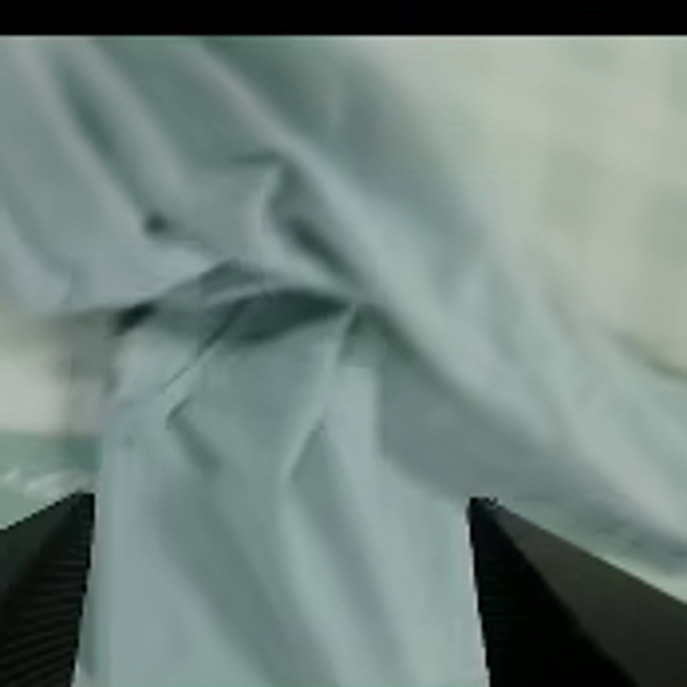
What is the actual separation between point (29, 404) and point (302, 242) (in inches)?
4.55

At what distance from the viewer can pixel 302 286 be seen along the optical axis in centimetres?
35.5

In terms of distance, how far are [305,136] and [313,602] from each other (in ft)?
0.60

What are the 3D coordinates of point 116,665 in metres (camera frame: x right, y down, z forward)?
(-0.080, 0.114, 0.328)

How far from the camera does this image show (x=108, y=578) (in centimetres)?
32.2

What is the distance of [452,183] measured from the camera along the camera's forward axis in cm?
40.0

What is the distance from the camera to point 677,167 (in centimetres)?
48.8

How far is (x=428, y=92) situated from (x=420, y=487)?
0.543 feet

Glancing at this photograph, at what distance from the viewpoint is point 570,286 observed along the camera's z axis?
454 millimetres

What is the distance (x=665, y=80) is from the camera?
0.47m

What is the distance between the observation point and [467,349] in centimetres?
41.1

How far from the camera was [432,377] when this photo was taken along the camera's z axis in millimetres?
398

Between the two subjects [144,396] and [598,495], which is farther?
[598,495]

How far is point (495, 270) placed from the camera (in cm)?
42.5

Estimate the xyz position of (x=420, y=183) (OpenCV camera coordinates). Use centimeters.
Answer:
(3.1, -6.5, 39.4)

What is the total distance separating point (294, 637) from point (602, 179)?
254mm

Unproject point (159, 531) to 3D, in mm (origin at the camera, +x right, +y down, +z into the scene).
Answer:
(-65, 67, 333)

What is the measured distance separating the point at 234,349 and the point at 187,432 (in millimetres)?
36

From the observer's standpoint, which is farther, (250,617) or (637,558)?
(637,558)

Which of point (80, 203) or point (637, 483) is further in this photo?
point (637, 483)

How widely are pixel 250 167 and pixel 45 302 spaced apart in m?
0.09
